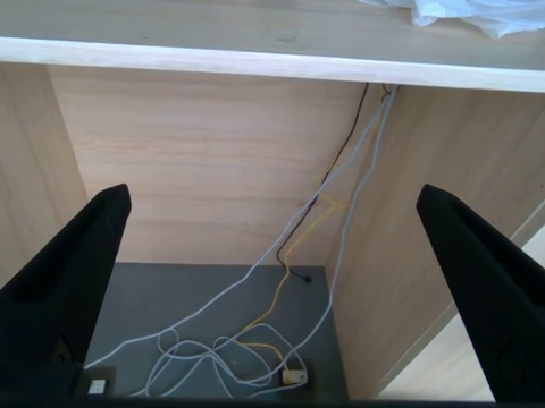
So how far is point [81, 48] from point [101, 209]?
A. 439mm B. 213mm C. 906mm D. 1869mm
B
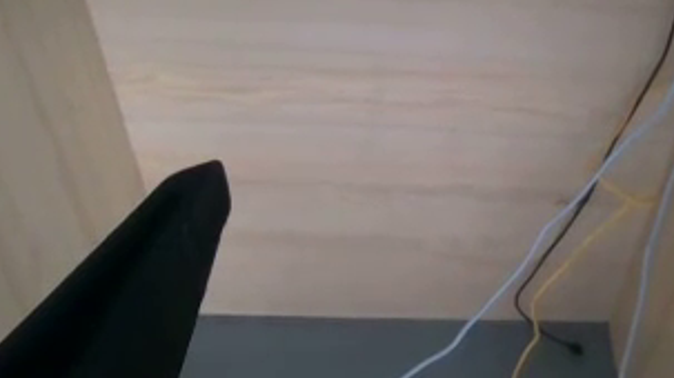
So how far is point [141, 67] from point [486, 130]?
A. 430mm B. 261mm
A
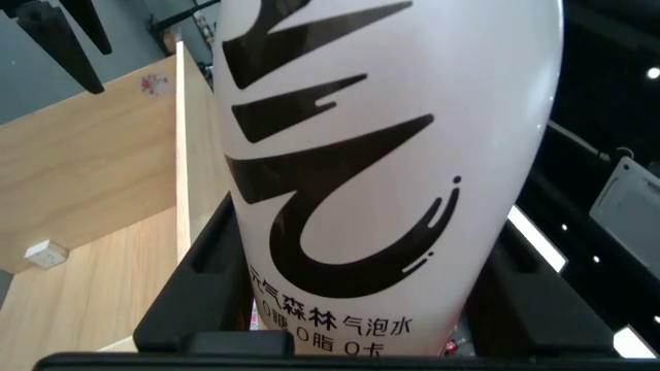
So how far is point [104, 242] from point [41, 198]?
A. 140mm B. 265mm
B
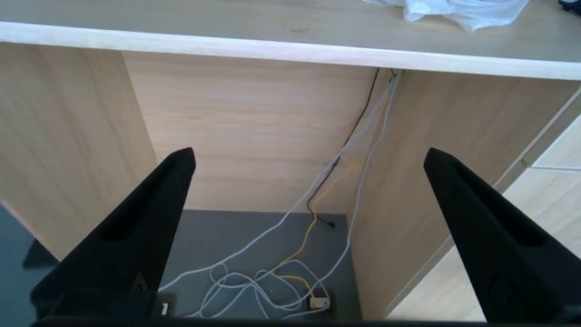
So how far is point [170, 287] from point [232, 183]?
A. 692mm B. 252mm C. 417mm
C
